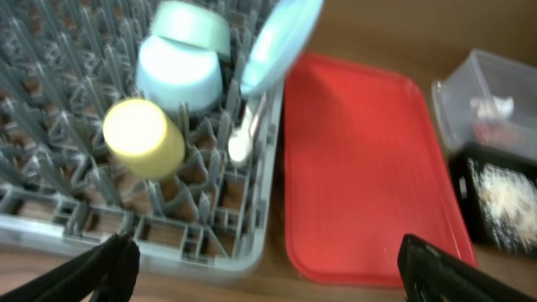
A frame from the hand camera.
length estimate for the yellow cup	9.1 cm.
grip width for the yellow cup	6.1 cm.
the yellow cup distance from viewpoint	25.1 cm.
